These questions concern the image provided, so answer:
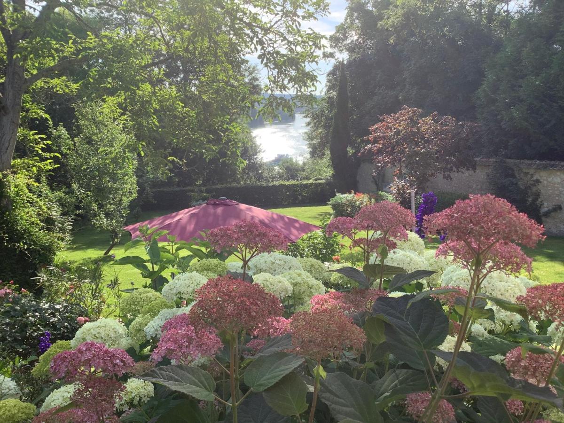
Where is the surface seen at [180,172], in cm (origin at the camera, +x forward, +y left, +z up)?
(2711, 658, 251)

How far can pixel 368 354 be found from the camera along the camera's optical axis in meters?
1.26

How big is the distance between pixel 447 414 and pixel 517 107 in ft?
59.9

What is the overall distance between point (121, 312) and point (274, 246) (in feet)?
4.59

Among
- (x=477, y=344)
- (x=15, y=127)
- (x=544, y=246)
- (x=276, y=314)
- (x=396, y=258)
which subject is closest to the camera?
(x=276, y=314)

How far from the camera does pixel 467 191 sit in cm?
1858

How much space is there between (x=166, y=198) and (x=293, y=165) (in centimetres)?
2041

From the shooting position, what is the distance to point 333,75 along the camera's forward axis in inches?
1117

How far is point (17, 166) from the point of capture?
9.81 m

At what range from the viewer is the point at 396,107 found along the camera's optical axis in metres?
24.7

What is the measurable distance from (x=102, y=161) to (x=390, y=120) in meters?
10.6

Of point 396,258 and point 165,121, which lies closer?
point 396,258

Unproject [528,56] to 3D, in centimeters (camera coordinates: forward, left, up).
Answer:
(1619, -953, 598)

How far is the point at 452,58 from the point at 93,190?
59.0 ft

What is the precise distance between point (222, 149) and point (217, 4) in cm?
1780

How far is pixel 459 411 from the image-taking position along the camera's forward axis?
117 cm

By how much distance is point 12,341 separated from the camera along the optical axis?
4367mm

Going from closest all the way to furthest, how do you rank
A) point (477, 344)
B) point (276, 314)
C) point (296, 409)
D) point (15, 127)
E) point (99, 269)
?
1. point (296, 409)
2. point (276, 314)
3. point (477, 344)
4. point (99, 269)
5. point (15, 127)

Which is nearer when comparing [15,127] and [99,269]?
[99,269]

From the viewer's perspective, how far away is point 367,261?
152 centimetres

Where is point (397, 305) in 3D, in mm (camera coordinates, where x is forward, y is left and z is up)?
(1220, -336, -273)

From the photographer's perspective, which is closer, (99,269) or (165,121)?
(99,269)

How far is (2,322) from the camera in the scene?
4465mm
